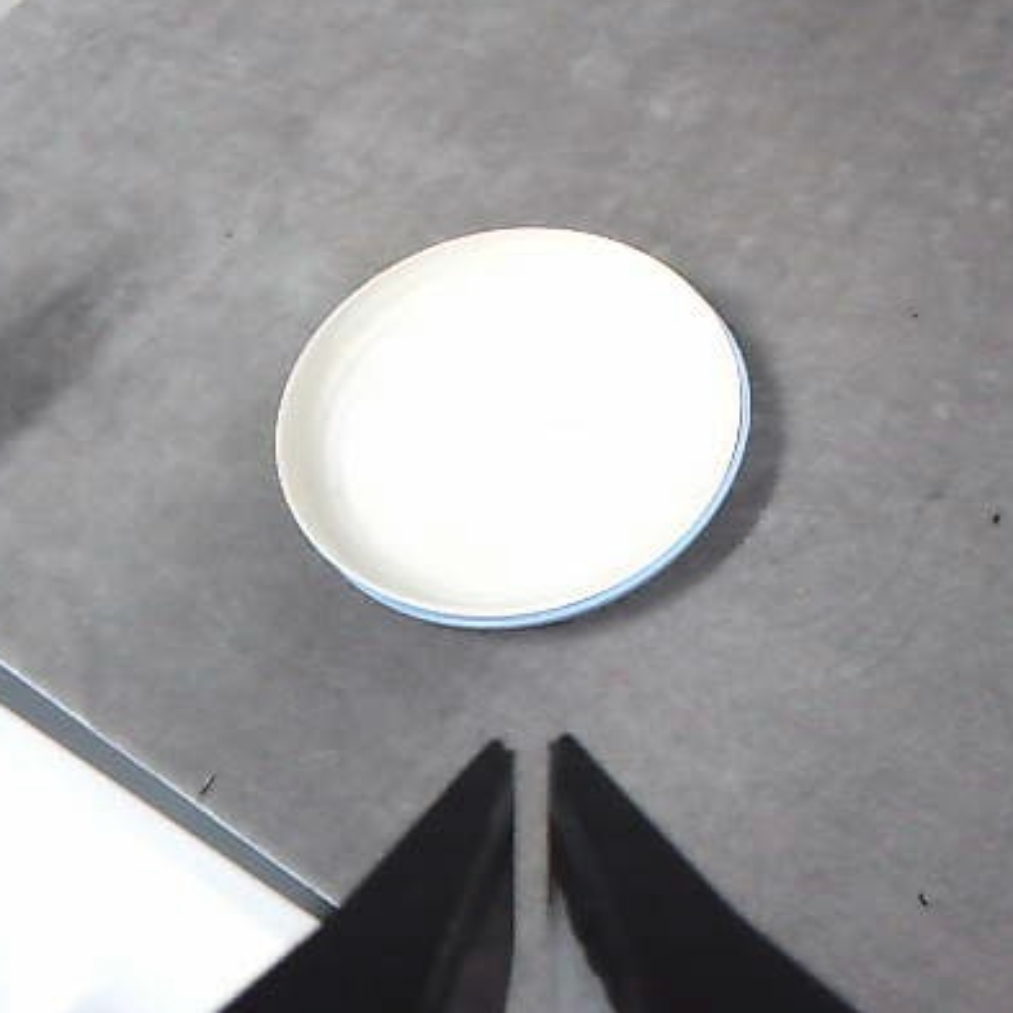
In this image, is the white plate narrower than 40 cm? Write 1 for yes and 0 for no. 1
